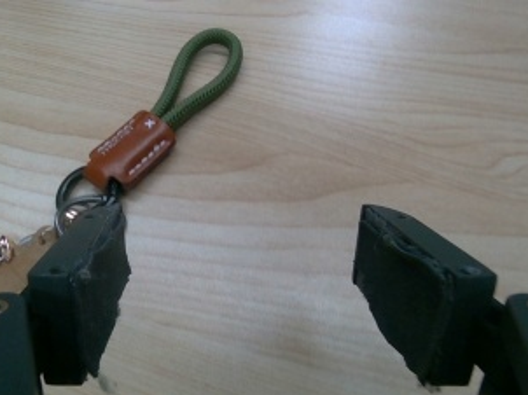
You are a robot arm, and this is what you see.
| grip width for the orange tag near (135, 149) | 0.02 m |
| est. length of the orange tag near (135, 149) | 0.04 m |
